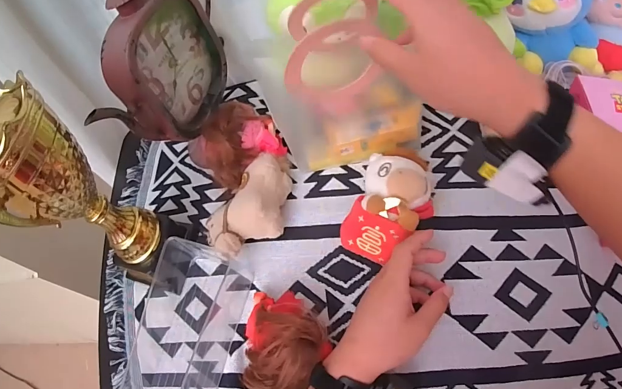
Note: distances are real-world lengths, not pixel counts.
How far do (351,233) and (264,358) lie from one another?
166 mm

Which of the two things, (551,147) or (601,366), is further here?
(601,366)

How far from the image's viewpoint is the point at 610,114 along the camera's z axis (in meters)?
0.367

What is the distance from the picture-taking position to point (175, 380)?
414mm

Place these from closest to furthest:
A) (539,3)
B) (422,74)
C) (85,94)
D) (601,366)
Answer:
(422,74)
(601,366)
(539,3)
(85,94)

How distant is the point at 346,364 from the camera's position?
0.312m

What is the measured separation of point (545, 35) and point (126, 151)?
714mm

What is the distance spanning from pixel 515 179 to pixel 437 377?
235mm

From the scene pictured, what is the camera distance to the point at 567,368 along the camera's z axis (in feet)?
1.014

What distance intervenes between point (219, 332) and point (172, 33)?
37.2cm

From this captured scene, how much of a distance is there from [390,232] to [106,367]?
0.444 metres

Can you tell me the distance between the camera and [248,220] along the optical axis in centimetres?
43.6

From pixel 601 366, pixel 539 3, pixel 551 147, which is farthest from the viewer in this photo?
pixel 539 3

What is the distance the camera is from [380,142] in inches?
18.01

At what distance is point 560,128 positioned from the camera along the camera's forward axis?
19.5cm

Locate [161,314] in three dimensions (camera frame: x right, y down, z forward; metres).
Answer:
(-0.206, 0.154, 0.457)

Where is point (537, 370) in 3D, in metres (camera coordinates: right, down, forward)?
(0.242, 0.190, 0.318)

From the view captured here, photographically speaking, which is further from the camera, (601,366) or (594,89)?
(594,89)

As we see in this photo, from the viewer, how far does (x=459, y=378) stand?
0.340 metres

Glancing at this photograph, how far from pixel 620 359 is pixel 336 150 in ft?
1.460

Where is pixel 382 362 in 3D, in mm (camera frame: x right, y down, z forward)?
(63, 153, 313)

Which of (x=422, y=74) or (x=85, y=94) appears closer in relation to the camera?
(x=422, y=74)

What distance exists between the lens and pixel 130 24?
329 millimetres
